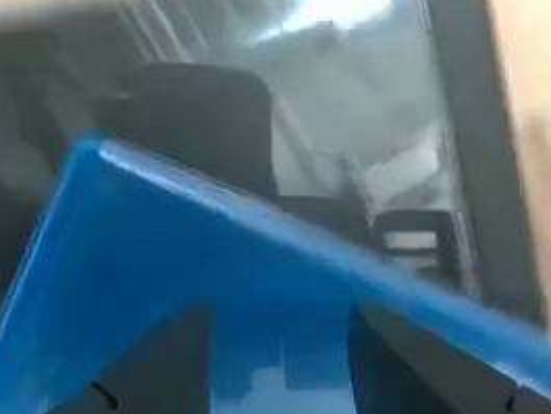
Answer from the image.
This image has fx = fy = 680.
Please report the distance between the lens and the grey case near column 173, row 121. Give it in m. 0.133 m
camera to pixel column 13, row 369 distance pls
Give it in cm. 12.7 cm
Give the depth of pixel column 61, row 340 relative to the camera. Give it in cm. 12.8 cm
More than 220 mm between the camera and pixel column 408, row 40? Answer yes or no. no
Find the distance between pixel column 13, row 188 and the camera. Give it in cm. 13.0 cm
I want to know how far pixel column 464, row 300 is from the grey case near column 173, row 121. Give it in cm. 7.0 cm
